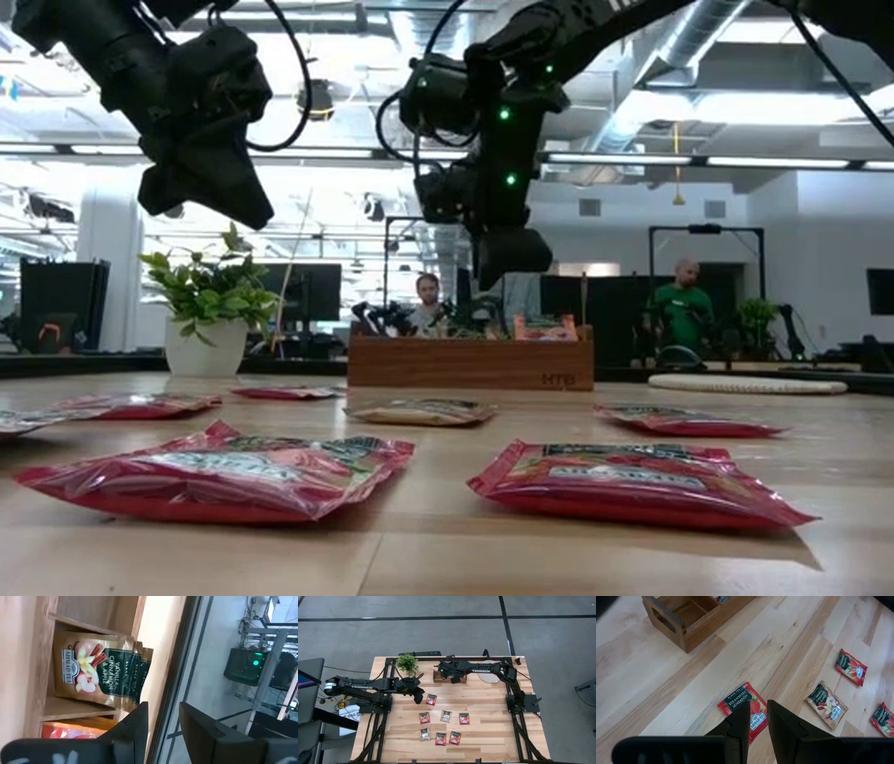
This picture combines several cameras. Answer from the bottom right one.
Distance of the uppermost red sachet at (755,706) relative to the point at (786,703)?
around 2.4 inches
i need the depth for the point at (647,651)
around 9.1 inches
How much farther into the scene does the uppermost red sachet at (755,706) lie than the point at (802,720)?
around 6.7 inches
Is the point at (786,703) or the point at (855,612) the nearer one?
the point at (786,703)
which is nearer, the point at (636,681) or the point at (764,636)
the point at (636,681)
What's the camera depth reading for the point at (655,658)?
around 9.1 inches
